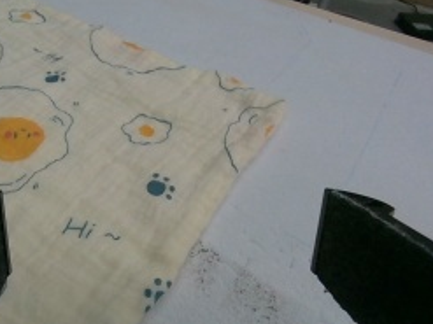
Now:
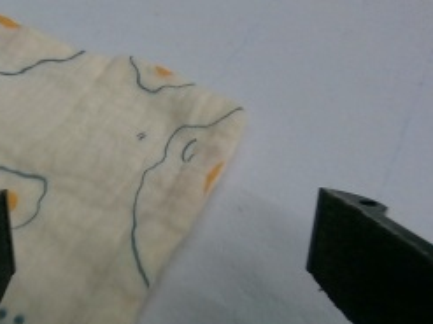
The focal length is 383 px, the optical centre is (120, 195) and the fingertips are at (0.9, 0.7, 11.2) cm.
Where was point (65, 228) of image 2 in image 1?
[185, 145]
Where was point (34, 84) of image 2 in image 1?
[156, 78]
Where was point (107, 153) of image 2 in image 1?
[206, 114]
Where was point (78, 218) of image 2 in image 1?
[192, 141]
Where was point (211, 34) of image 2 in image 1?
[262, 65]
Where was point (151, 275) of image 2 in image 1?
[238, 168]
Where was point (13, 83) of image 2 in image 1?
[142, 76]
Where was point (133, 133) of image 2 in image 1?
[219, 108]
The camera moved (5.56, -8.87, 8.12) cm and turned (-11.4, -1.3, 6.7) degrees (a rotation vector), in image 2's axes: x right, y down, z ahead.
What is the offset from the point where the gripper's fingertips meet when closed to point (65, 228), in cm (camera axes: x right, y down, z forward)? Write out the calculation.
In image 1: (185, 145)
Lens distortion: small
With the camera's turn undone = (185, 145) rotated by (11.4, 1.3, -6.7) degrees = (186, 56)
Parallax in y = 56 - 228 = -172 px
Pixels from centre = 56 - 195 = -139 px
Depth = (focal length · move down - pixels from centre · move ahead) / parallax = (383 · (-8.87) - (-139) · 8.12) / (-172) = (-3397.21 - (-1128.68)) / (-172) = -2268.53 / (-172) = 13.2 cm
Right of the camera = (x - centre x) · depth / focal length = (65 - 120) · 13.2 / 383 = -1.9 cm
Down from the camera = (y - centre y) · depth / focal length = (228 - 195) · 13.2 / 383 = 1.1 cm
From the fingertips = (right, down, depth) - fingertips = (-1.9, 1.1, 13.2) - (0.9, 0.7, 11.2) = (-2.8, 0.4, 2.0) cm
Between the fingers? no
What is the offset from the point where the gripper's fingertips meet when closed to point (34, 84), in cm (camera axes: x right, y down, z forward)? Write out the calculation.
In image 1: (156, 78)
Lens distortion: small
With the camera's turn undone = (156, 78) rotated by (11.4, 1.3, -6.7) degrees = (148, -17)
Parallax in x = 148 - 34 = 114 px
Pixels from centre = 148 - 120 = 28 px
Depth = (focal length · move right - pixels from centre · move ahead) / parallax = (383 · 5.56 - 28 · 8.12) / 114 = (2129.48 - 227.36) / 114 = 1902.12 / 114 = 16.7 cm
Right of the camera = (x - centre x) · depth / focal length = (34 - 120) · 16.7 / 383 = -3.7 cm
Down from the camera = (y - centre y) · depth / focal length = (84 - 195) · 16.7 / 383 = -4.8 cm
From the fingertips = (right, down, depth) - fingertips = (-3.7, -4.8, 16.7) - (0.9, 0.7, 11.2) = (-4.6, -5.5, 5.5) cm
Between the fingers? no
